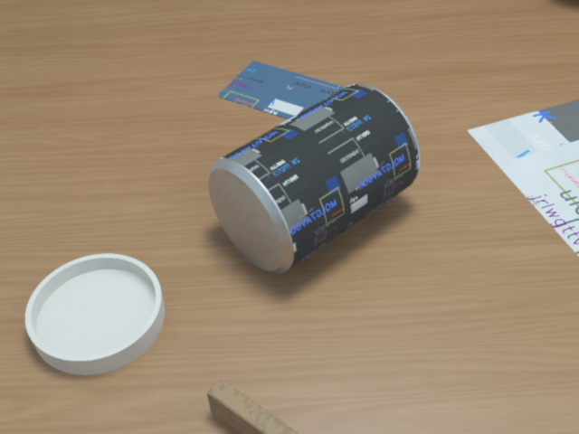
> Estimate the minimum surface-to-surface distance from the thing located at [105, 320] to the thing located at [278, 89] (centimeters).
17.0 cm
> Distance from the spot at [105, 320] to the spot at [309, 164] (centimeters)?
14.4 cm
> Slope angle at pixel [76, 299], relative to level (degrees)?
0°
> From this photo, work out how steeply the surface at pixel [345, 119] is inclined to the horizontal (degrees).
10°
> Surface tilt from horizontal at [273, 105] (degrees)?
0°
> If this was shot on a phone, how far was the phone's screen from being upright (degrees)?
45°
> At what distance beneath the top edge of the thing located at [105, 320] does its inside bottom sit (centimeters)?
1.0 cm
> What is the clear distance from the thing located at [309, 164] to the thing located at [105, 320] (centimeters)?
5.1 cm
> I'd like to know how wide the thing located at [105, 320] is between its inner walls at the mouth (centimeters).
6.8 cm
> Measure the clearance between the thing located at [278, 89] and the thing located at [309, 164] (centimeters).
4.2 cm
